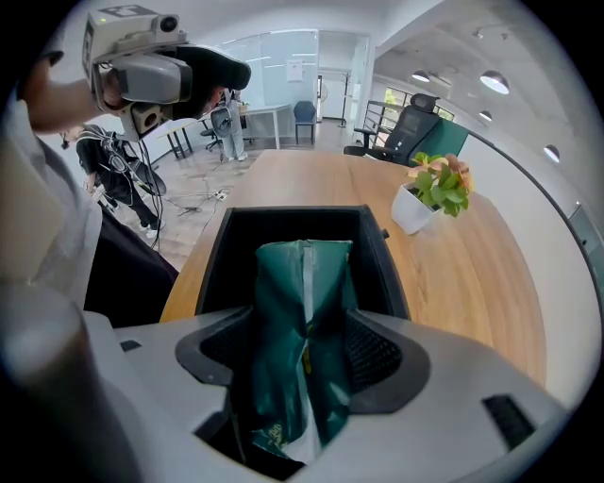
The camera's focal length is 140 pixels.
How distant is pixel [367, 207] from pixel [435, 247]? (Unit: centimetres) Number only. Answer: 21.4
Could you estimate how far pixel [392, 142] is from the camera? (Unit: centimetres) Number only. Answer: 115.8
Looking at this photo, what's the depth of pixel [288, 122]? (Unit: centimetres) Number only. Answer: 257.7
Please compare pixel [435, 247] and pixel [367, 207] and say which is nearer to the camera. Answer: pixel [367, 207]
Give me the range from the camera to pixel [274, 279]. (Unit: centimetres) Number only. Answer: 10.9
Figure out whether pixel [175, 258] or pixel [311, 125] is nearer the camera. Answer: pixel [175, 258]
